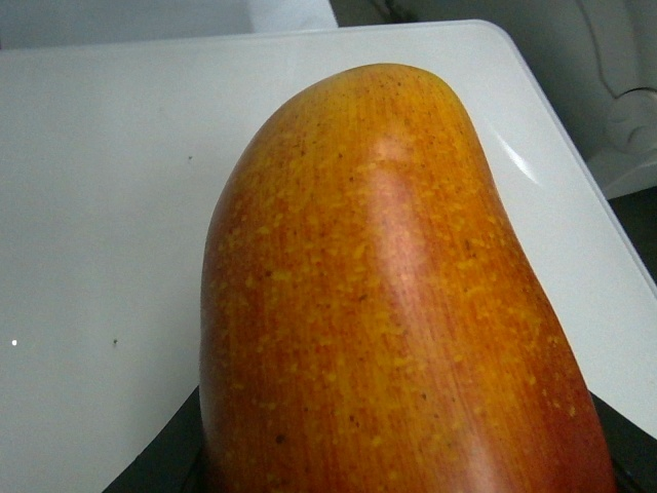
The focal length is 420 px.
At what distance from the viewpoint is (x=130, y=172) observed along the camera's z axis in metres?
0.15

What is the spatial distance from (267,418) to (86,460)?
0.301 feet

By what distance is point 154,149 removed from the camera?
0.16 m

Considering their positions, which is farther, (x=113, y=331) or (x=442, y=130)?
(x=113, y=331)

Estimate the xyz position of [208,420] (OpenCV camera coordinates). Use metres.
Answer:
(-0.021, 0.027, 0.065)

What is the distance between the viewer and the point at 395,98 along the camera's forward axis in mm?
68

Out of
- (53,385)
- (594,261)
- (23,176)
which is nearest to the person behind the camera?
(53,385)

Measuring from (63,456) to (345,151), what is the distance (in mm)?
118

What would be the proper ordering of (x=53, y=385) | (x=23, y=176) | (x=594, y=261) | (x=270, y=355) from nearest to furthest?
(x=270, y=355)
(x=53, y=385)
(x=23, y=176)
(x=594, y=261)

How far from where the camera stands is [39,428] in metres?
0.12

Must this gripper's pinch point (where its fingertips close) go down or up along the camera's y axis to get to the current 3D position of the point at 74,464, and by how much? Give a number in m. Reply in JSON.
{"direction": "down", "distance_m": 0.036}

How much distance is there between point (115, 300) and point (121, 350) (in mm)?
17

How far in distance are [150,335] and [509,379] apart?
112 millimetres

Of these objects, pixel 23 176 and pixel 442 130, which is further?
pixel 23 176

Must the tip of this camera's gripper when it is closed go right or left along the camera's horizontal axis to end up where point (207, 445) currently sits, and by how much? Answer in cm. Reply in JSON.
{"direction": "left", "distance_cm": 2.9}

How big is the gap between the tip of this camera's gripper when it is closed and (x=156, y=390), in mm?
72

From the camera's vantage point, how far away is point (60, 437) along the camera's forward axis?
0.12 metres

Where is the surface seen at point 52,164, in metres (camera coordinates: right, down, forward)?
(-0.105, -0.033, 0.150)

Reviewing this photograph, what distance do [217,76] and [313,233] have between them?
0.15m

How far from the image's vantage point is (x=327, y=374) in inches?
2.04

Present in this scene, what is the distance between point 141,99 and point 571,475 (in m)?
0.18

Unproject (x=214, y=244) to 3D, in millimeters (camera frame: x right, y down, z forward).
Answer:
(-20, -2, 66)

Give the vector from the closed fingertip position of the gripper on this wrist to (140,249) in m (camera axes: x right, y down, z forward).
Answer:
(-0.078, -0.024, 0.043)

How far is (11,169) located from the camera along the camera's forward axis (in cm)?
14.7

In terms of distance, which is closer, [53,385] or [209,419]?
[209,419]

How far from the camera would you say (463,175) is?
6.5 centimetres

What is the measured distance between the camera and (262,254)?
5.8 centimetres
